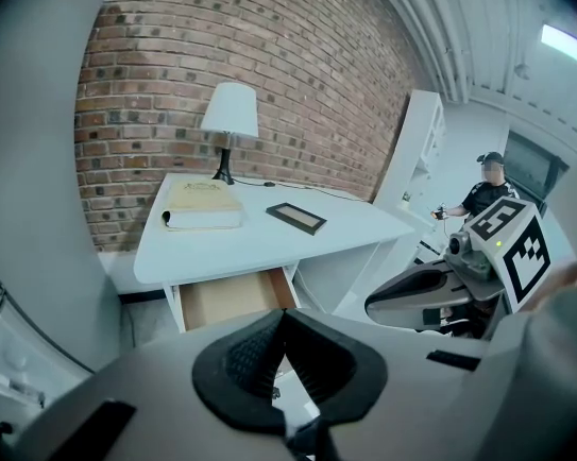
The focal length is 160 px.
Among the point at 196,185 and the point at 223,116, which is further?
the point at 223,116

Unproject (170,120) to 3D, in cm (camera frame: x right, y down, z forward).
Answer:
(-45.7, -44.1, 47.1)

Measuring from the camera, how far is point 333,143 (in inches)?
39.16

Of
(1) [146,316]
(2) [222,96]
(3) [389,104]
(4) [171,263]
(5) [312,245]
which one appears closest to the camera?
(4) [171,263]

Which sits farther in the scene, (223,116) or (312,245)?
(223,116)

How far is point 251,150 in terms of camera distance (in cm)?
73.4

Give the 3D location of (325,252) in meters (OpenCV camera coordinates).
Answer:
(0.087, 0.051, 0.369)

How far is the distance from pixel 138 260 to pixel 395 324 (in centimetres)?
33.6

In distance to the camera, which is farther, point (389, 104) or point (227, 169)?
point (389, 104)

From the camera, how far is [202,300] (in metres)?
0.385

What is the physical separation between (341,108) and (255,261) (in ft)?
3.667

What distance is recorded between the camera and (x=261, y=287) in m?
0.495

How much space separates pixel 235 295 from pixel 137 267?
1.016 ft

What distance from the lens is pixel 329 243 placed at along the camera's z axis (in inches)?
15.50

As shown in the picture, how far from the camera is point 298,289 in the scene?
1.191m

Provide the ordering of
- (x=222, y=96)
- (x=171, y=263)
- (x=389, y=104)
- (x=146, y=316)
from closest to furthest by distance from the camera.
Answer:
(x=171, y=263)
(x=222, y=96)
(x=146, y=316)
(x=389, y=104)

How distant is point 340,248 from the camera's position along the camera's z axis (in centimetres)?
40.1

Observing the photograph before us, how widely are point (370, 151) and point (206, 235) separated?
148.4 centimetres

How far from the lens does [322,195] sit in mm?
855

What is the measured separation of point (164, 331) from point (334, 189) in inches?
58.30

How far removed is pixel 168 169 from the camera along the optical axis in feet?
1.840

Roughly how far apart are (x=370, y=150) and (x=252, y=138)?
1.069m

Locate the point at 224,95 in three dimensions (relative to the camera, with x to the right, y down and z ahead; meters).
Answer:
(-0.202, -0.447, 0.413)
